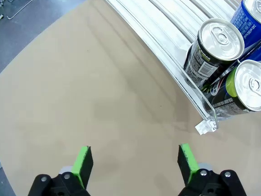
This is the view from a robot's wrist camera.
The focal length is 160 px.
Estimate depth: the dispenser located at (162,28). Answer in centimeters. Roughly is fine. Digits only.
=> 28
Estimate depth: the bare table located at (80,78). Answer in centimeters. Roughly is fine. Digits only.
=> 29
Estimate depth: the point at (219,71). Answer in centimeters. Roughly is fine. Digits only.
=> 16
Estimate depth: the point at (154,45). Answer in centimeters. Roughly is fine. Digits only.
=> 28
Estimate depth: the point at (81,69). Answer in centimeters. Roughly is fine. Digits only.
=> 29
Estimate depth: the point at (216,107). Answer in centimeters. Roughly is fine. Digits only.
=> 18
